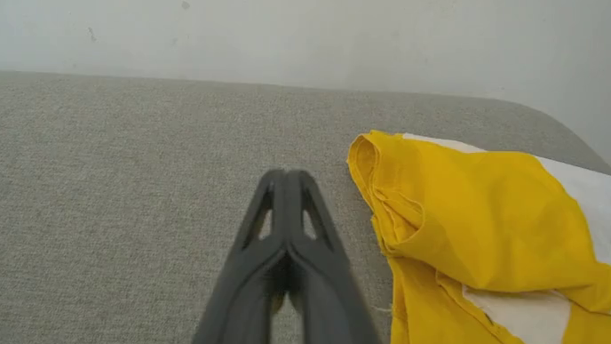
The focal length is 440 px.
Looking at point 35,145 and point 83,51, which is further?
point 83,51

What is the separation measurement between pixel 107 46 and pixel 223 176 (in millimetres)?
362

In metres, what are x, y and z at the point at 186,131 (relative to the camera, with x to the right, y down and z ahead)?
(-0.098, -0.034, 0.356)

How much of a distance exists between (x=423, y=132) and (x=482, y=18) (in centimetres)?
24.3

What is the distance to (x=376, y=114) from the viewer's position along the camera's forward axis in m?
0.422

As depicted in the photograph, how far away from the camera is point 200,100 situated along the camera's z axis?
0.409 m

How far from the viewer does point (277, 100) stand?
425 millimetres

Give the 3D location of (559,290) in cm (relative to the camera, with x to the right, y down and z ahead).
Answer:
(13.7, 6.3, 24.8)

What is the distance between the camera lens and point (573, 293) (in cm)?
24.7

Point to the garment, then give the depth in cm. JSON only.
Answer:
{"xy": [521, 269], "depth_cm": 24.4}

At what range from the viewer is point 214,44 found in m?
0.560

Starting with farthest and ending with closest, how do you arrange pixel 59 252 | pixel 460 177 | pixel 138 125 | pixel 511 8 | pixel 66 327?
pixel 511 8 → pixel 138 125 → pixel 460 177 → pixel 59 252 → pixel 66 327

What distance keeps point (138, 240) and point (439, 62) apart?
18.29 inches

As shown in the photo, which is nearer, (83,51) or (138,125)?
(138,125)

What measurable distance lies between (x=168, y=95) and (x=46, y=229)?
0.188 meters

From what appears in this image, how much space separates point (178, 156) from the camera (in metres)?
0.328

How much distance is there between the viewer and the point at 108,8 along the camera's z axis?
0.527 meters

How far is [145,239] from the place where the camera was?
261 millimetres
